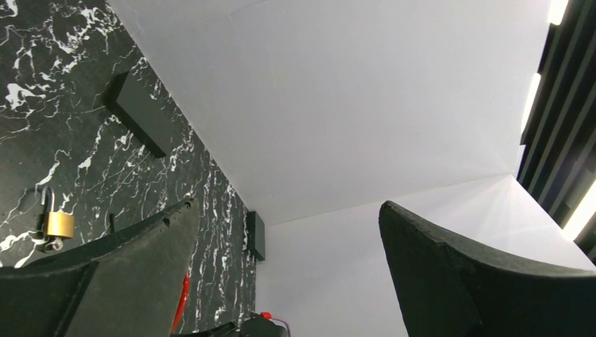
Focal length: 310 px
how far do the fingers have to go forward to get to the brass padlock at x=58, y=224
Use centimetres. About 11.8 cm, forward only.
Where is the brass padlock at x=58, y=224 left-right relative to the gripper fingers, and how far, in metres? 0.307 m to the left to line up with the brass padlock at x=58, y=224.
